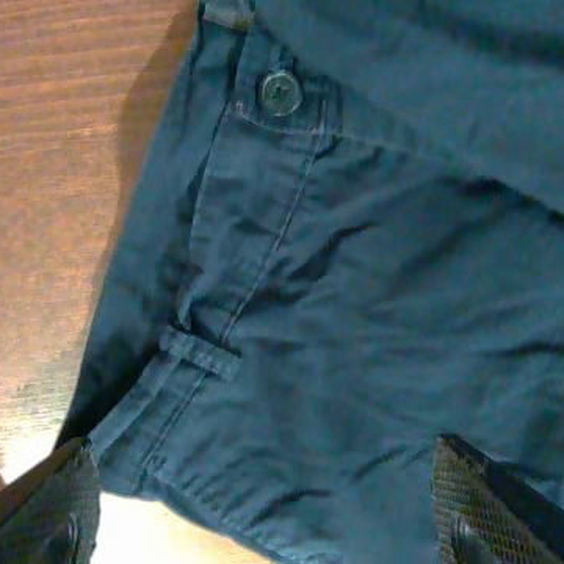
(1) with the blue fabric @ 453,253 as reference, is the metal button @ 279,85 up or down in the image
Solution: up
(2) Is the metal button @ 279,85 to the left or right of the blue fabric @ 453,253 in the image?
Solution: left
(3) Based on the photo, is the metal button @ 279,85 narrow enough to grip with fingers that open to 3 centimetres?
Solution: yes
